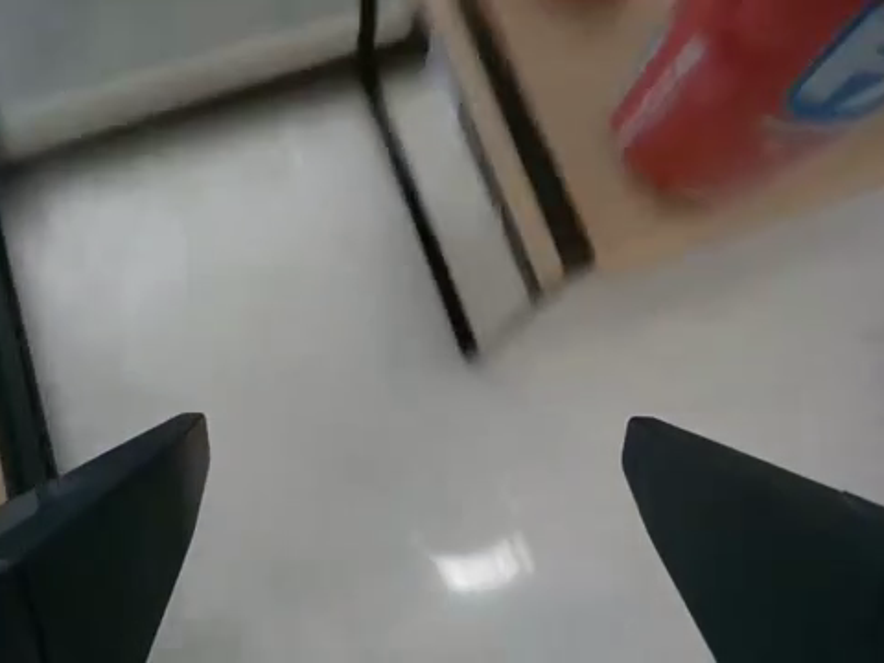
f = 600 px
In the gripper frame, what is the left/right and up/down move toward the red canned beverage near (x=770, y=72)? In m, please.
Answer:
0.101 metres to the right; 0.068 metres up
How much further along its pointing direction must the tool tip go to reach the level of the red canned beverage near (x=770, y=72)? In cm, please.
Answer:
8.0 centimetres
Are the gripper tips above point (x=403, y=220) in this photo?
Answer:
no
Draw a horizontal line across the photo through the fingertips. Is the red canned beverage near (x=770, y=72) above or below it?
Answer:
above
